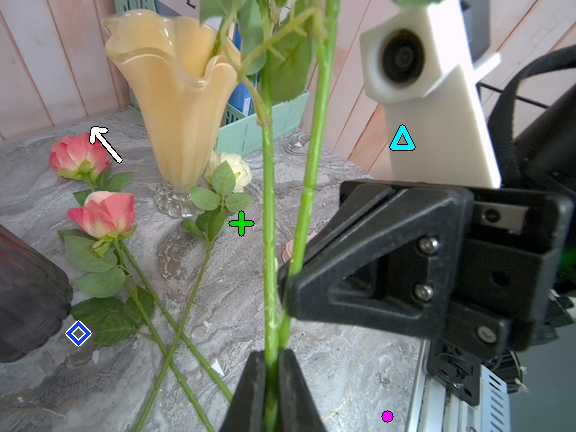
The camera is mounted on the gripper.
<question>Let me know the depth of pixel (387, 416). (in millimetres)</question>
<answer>300 mm</answer>
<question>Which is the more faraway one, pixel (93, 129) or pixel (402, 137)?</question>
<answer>pixel (93, 129)</answer>
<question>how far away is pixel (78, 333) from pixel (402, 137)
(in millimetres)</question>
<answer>356 mm</answer>
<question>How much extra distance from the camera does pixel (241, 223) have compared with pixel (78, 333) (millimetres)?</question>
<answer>163 mm</answer>
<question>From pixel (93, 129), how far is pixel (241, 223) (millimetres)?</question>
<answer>338 mm</answer>
